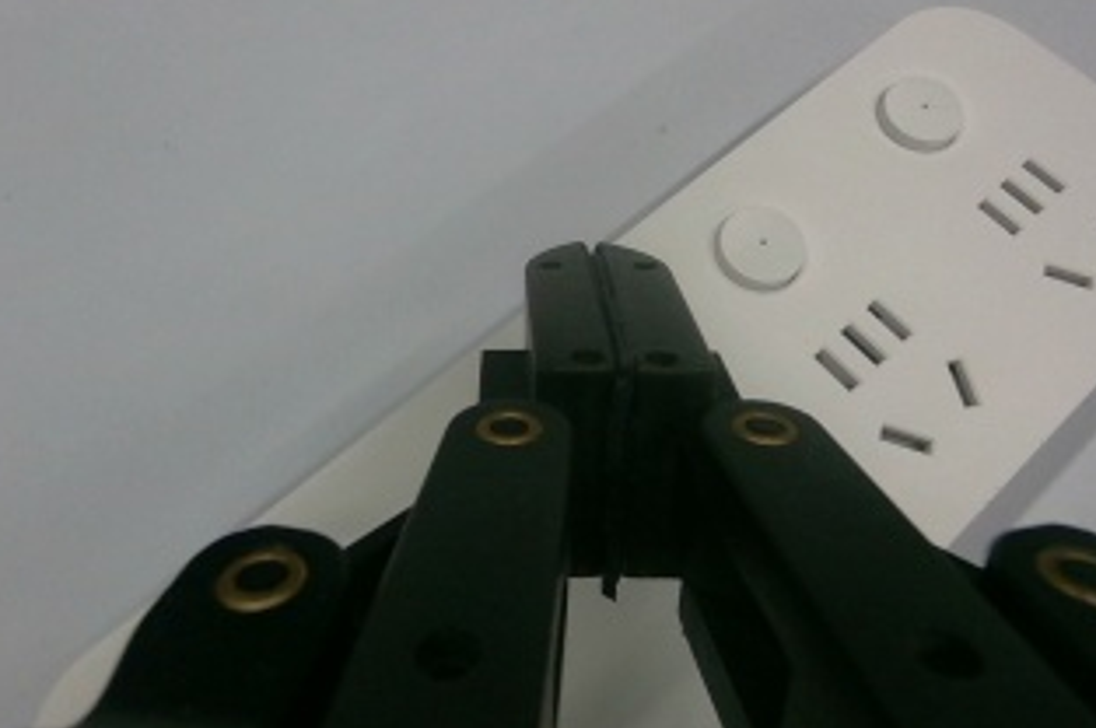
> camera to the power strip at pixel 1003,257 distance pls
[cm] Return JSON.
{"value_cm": 12.6}
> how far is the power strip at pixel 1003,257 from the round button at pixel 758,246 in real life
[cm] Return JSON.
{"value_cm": 4.2}
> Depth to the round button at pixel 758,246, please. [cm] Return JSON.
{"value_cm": 12.4}
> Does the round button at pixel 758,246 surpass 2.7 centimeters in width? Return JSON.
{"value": false}
